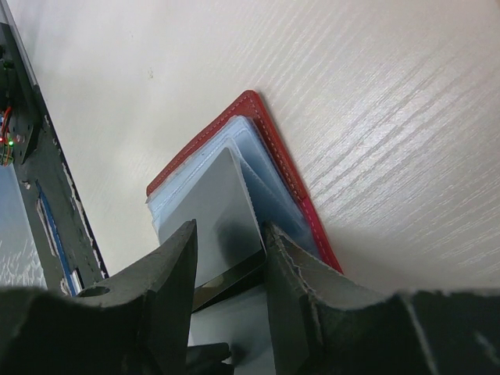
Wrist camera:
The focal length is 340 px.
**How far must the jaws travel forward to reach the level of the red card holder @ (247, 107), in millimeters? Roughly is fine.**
48 mm

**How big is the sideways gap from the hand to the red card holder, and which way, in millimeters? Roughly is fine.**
Right: 8 mm

